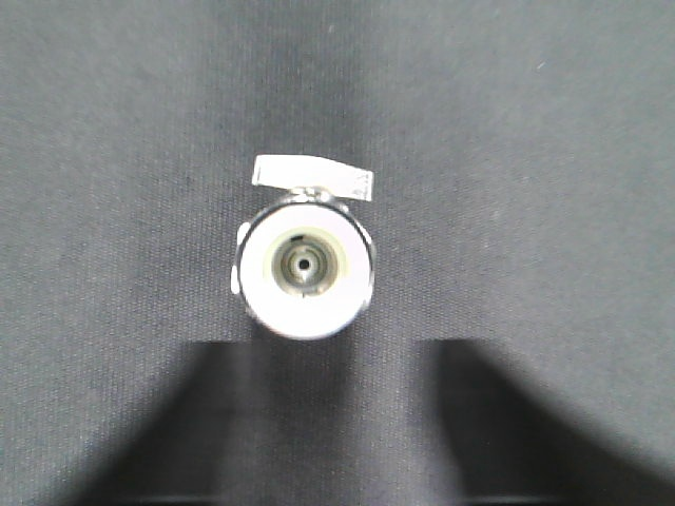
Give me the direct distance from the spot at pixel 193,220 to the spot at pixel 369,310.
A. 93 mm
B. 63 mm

A.

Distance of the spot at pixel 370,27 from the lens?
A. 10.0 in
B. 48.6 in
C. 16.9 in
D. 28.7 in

A.

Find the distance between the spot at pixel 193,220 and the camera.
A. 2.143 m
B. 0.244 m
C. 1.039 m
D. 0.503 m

B.

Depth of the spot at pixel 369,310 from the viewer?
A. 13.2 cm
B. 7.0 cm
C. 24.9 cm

C.

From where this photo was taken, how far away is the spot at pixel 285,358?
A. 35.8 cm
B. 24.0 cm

B.

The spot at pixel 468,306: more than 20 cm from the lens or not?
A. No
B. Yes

B.

